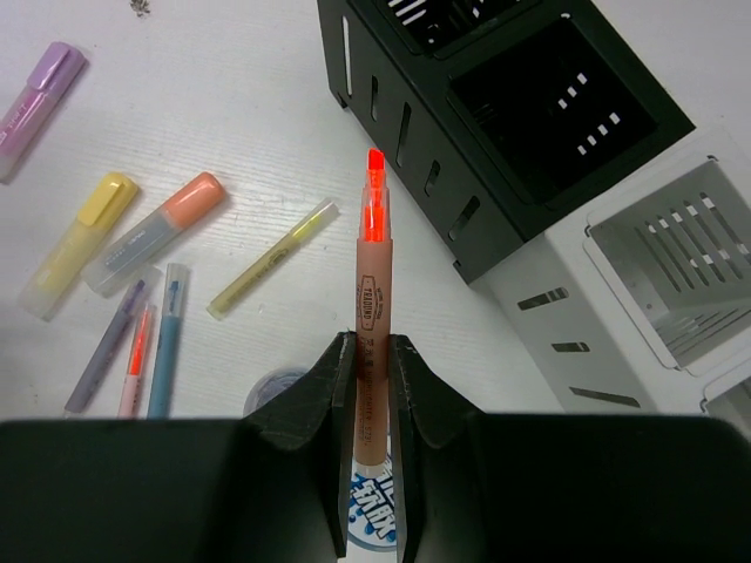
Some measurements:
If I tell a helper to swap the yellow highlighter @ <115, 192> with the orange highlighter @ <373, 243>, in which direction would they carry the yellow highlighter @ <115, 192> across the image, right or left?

right

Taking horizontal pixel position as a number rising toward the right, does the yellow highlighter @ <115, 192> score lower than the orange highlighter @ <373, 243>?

yes

